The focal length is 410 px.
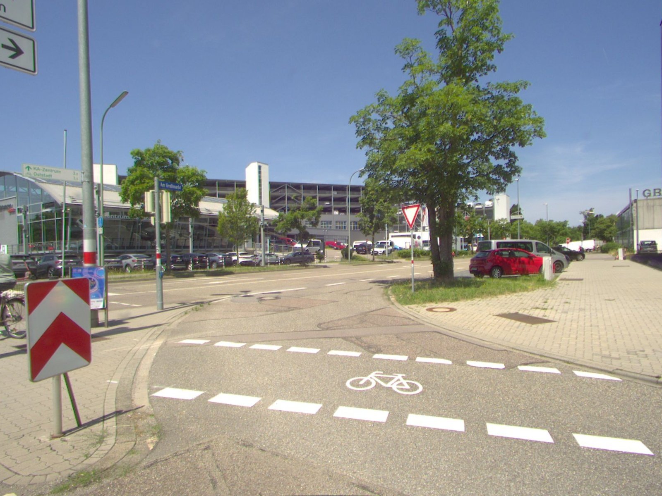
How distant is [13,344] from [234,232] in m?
29.6

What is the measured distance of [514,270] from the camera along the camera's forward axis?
1938 cm

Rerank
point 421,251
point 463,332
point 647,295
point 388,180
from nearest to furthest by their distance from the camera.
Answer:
point 463,332
point 647,295
point 388,180
point 421,251

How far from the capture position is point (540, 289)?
46.3ft

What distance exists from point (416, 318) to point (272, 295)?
6.25 meters

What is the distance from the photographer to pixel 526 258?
19589 mm

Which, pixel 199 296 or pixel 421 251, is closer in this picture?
pixel 199 296

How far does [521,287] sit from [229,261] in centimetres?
2873

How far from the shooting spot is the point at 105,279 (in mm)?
8529

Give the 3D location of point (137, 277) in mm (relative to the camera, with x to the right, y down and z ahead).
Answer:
(-10951, 1638, 22915)

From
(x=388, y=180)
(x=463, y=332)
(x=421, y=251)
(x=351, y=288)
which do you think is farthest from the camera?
(x=421, y=251)

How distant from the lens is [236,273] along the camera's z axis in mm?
28214

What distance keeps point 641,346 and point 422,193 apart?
36.1 ft

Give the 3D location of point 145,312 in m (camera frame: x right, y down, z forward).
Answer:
(-4.84, 1.63, 10.54)

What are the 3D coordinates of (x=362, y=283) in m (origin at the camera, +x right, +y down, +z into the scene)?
(1.48, 1.64, 19.31)

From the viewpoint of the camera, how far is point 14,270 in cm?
762

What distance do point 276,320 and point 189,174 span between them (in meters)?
17.8

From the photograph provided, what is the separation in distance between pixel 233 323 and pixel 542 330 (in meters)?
6.34

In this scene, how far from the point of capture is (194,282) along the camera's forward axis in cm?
2130

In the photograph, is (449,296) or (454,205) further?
(454,205)

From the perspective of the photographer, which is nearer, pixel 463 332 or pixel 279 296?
pixel 463 332

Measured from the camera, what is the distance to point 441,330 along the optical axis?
8235mm

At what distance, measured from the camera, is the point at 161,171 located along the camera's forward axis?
25.7 meters
